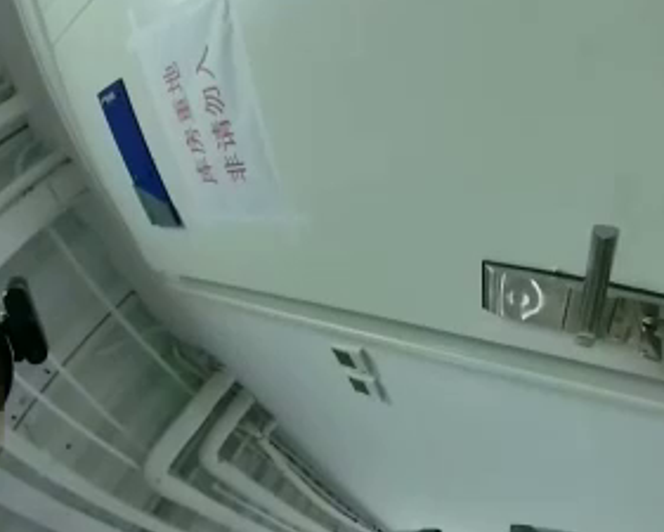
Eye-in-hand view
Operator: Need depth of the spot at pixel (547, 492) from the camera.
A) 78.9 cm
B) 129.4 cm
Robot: A)
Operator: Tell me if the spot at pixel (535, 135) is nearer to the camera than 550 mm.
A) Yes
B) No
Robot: A)
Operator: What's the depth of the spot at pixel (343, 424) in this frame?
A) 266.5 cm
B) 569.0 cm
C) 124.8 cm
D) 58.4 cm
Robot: C)
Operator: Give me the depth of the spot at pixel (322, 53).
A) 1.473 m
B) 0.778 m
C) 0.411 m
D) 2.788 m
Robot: C)
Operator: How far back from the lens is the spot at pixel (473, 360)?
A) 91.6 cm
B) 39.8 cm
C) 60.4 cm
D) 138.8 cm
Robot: C)
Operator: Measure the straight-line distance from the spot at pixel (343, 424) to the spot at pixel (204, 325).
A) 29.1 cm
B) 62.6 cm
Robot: B)
